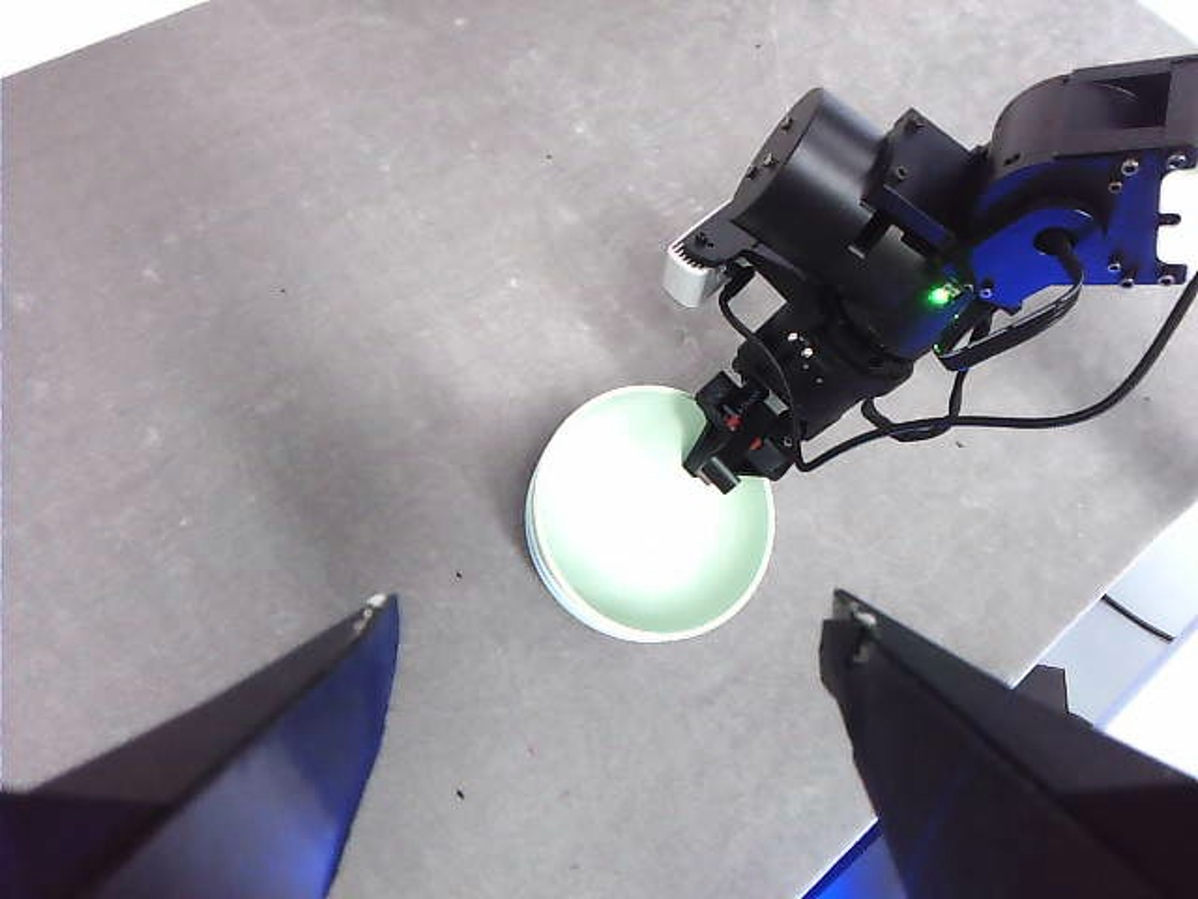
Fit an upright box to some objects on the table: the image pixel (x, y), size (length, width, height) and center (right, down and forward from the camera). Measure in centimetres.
light green plate: [637, 547], [14.1, 12.7, 7.5], [2.3, 4.9, 49.9] cm

